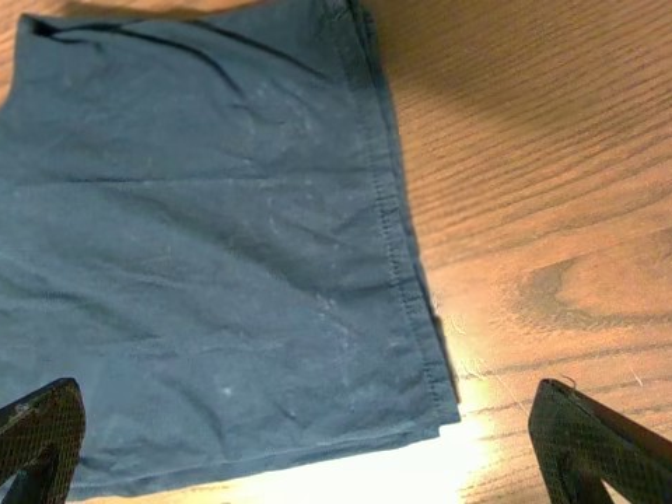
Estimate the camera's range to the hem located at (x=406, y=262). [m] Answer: About 0.279 metres.
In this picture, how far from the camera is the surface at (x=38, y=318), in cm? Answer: 31.9 centimetres, roughly.
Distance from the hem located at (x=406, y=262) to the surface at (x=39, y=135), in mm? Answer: They're about 268 millimetres apart.
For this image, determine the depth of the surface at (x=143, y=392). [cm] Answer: Approximately 31.1 centimetres.
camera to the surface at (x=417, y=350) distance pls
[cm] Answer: Somewhere near 28.2 centimetres.
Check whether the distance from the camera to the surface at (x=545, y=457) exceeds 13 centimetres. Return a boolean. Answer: False
